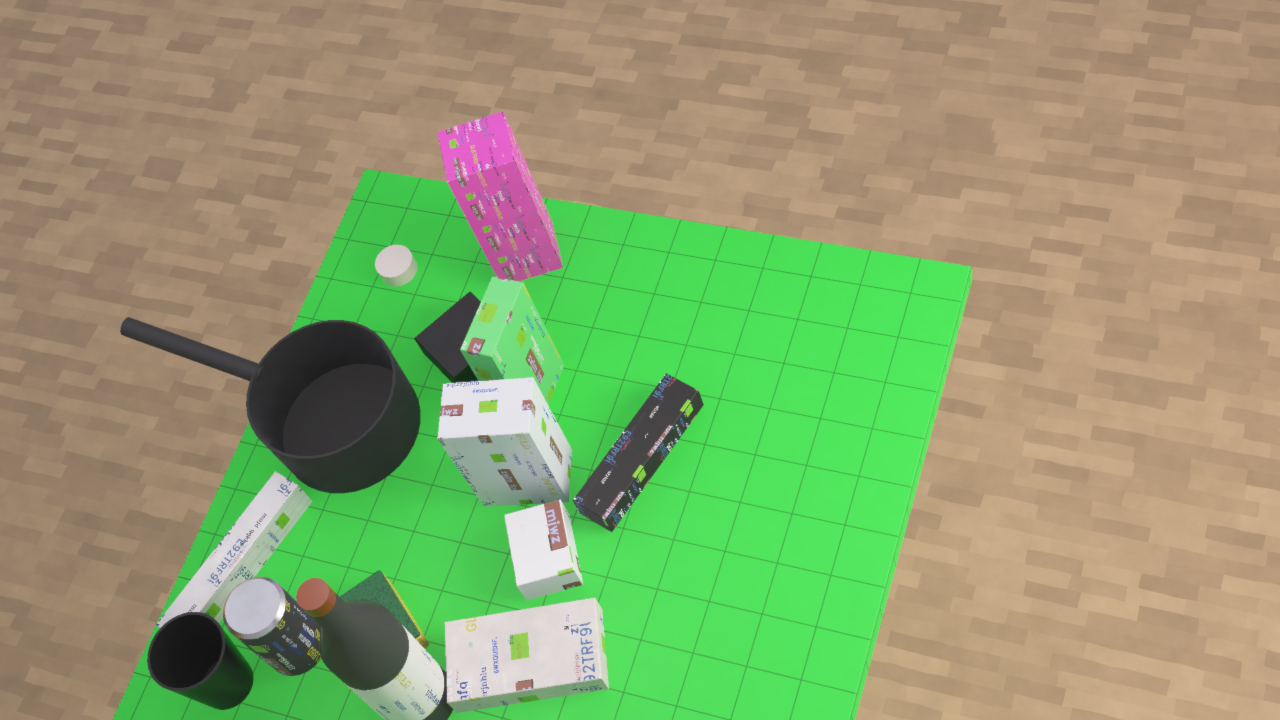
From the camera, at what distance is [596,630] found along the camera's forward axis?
167.5 cm

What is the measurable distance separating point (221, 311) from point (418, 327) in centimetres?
133.8

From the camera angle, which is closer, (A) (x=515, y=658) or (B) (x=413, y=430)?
(A) (x=515, y=658)

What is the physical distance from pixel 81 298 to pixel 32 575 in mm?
575

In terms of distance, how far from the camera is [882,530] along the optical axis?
1704 mm

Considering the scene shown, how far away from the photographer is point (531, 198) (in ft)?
5.959

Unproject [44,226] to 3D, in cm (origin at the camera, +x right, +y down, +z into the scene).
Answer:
(-119.3, -26.8, 335.8)

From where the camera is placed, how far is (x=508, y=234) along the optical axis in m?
1.861

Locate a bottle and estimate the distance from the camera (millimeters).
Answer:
(375, 655), 1530 millimeters

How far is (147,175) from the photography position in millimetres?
3369

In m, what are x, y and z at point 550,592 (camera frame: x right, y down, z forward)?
(-0.093, 0.241, 1.739)

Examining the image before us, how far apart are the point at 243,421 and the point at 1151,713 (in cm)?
162.9

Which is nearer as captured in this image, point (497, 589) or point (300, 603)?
point (300, 603)

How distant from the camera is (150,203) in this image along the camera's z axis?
3.331 metres

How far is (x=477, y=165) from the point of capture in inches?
69.40

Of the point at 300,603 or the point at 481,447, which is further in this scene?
the point at 481,447

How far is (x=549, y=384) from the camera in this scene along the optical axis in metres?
1.844

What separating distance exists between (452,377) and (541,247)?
0.180 meters
